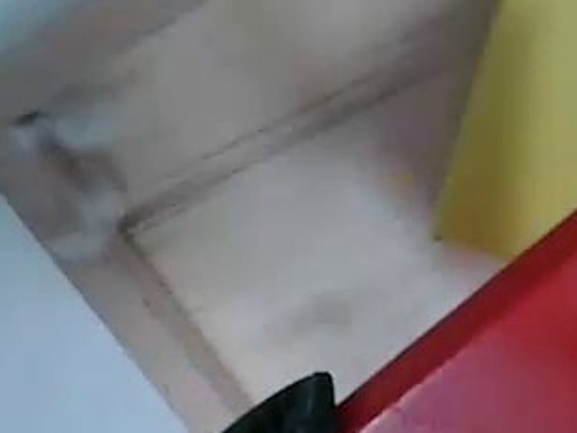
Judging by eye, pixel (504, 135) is 157 millimetres from the camera.
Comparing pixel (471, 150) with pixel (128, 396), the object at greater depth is pixel (128, 396).
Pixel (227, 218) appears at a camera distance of 174 millimetres.
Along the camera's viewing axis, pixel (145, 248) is 179 millimetres out.
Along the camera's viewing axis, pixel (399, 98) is 161 millimetres out.
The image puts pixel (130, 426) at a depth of 198 millimetres.
